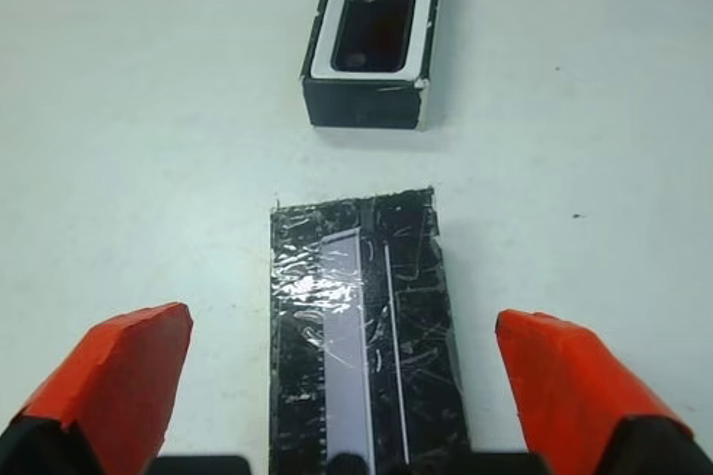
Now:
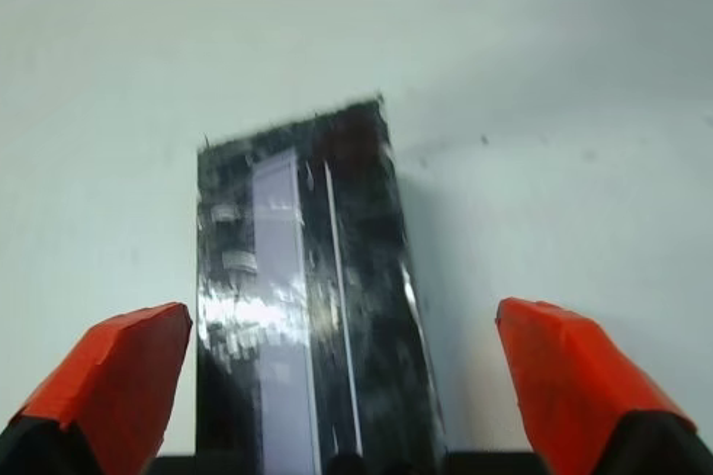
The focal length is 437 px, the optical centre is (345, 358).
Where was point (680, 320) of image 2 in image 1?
[603, 88]
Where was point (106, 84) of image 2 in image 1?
out of view
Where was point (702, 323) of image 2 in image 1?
[615, 92]
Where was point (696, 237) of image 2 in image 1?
[629, 50]
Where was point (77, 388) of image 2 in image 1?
on the gripper
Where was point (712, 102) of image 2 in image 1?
out of view
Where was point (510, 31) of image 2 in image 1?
out of view
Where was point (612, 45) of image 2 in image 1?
out of view
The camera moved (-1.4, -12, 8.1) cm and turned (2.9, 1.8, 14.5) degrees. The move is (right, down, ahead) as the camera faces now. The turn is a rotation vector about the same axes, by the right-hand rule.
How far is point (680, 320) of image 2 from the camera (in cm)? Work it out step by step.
In image 1: (603, 88)
Lens distortion: small
Without the rotation = (603, 88) rotated by (-2.9, -1.8, -14.5) degrees = (508, 70)
Disparity in y = 70 - 320 = -250 px
Pixels from centre = 70 - 358 = -288 px
Depth = (focal length × move down - pixels from centre × move ahead) / disparity = (437 × (-12) - (-288) × 8.1) / (-250) = (-5244 - (-2332.8)) / (-250) = -2911.2 / (-250) = 11.6 cm
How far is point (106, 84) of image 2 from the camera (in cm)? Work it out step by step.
In image 1: out of view, so can't triangulate
Depth by eye ≈ 19.0 cm
